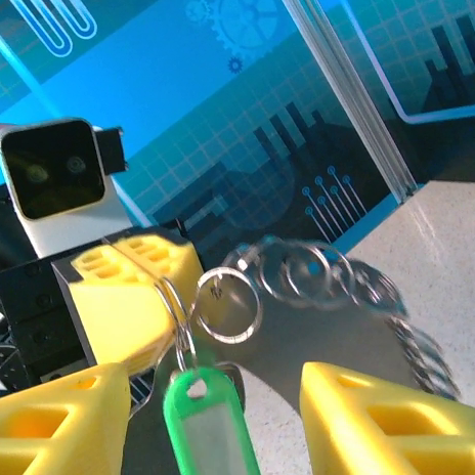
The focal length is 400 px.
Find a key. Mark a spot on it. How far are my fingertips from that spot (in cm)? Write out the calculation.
Where the fingertips would meet: at (214, 382), depth ≈ 9.3 cm
Key: at (209, 429), depth ≈ 12.7 cm
Ahead = object depth - fingertip depth = 12.7 - 9.3 = 3.4 cm
Right of the fingertips ≈ -0.1 cm
Down from the fingertips ≈ 2.8 cm
Distance = sqrt(ahead^2 + right^2 + down^2) = sqrt(3.4^2 + (-0.1)^2 + 2.8^2) = 4.4 cm
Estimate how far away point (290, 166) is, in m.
0.842
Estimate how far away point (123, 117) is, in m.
0.741
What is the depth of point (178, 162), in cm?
78.1
